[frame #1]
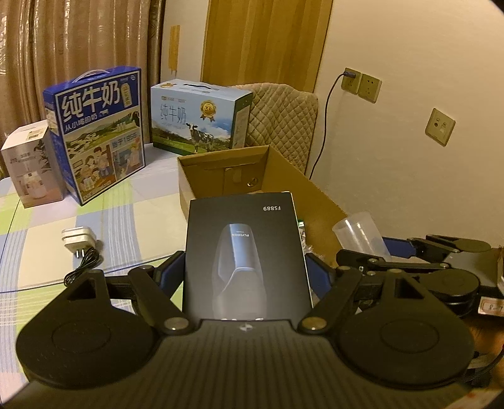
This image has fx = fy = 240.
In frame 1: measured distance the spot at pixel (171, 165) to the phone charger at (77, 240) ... 36 cm
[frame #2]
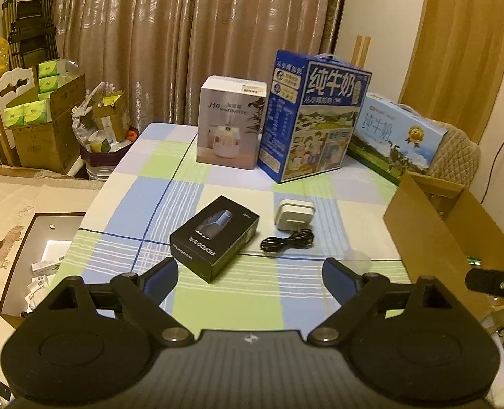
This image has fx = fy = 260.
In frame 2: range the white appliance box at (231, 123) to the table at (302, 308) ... 39 cm
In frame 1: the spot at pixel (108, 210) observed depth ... 48 cm
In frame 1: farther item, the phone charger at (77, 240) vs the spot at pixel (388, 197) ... The spot at pixel (388, 197)
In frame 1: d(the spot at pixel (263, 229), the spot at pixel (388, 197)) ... 77 cm
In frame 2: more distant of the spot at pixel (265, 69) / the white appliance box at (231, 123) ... The spot at pixel (265, 69)
